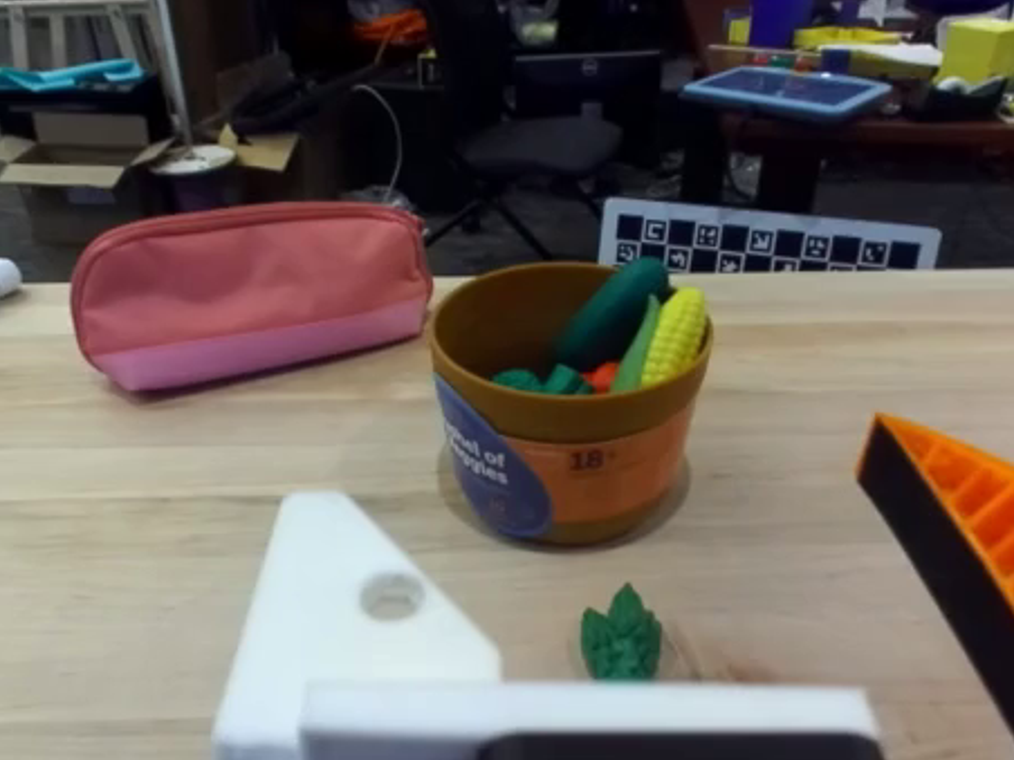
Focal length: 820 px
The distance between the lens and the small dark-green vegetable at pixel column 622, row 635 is 34.8 centimeters.
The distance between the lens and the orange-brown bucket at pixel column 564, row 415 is 36.0 centimeters.
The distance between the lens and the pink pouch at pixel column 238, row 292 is 55.1 centimeters.
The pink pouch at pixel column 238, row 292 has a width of 11.1 centimeters.
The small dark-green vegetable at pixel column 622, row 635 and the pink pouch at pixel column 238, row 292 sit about 34.8 centimeters from each other.
